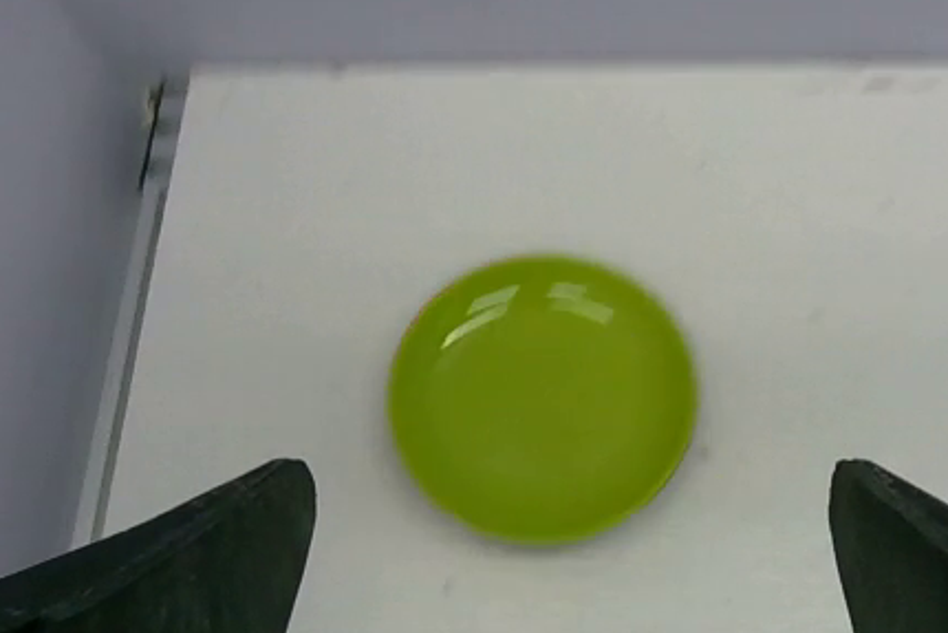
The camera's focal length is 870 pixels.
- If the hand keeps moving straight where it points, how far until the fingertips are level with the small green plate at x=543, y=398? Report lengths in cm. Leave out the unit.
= 18.8
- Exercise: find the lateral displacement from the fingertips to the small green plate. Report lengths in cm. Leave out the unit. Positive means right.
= -2.3
